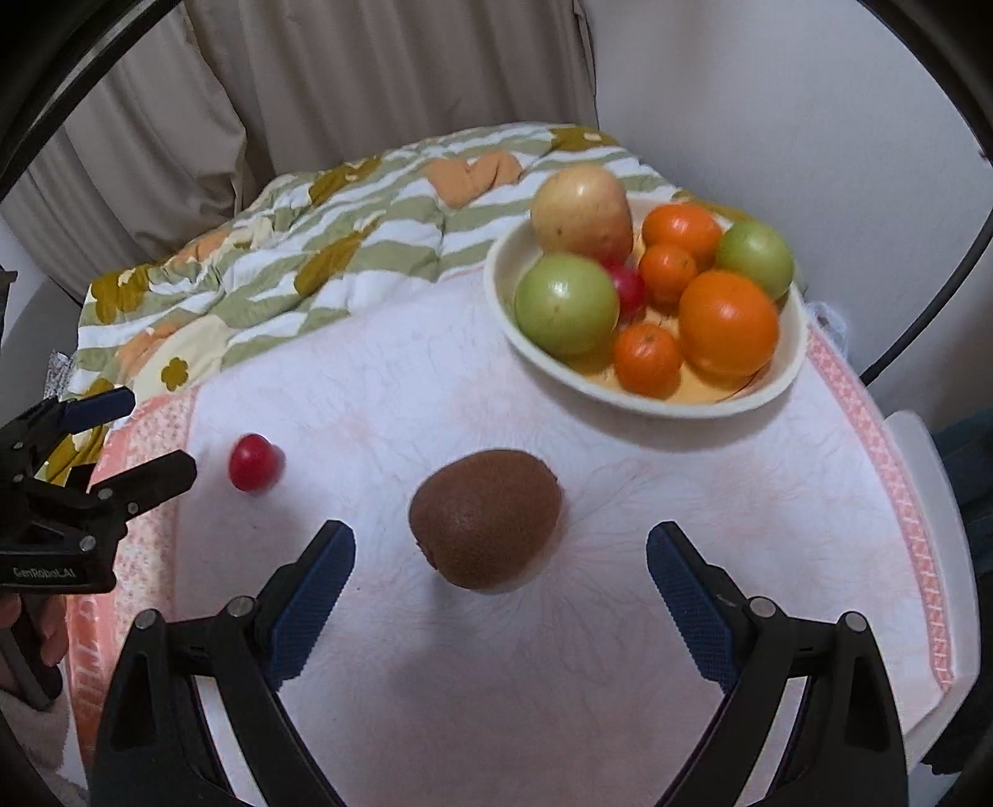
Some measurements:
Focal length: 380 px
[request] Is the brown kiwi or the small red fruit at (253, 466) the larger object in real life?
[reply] brown kiwi
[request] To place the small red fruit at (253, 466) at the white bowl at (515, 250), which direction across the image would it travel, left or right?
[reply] right
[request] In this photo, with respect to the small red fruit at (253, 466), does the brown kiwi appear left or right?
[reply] right
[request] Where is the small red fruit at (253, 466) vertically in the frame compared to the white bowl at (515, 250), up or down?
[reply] down
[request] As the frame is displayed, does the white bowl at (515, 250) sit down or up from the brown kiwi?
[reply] up
